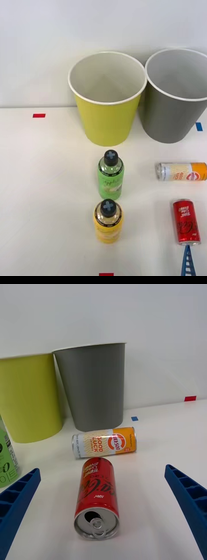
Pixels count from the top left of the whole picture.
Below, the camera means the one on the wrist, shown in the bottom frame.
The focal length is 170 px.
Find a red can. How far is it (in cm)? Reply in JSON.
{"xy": [96, 496], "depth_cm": 19.5}
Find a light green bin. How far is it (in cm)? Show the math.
Pixel: (27, 397)
Edge pixels: (26, 356), (35, 441)
Apparent size = sqrt((35 - 26)^2 + (441 - 356)^2) = 85 px
Actual size ≈ 22.6 cm
Distance from the camera = focal length * actual size / apparent size = 170 * 22.6 / 85 = 45.2 cm
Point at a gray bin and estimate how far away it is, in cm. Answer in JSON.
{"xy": [93, 384], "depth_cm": 42.9}
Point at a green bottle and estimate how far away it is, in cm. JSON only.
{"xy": [6, 456], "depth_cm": 30.6}
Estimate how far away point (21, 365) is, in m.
0.389
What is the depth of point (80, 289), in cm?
48.1
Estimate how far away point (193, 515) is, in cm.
9.8
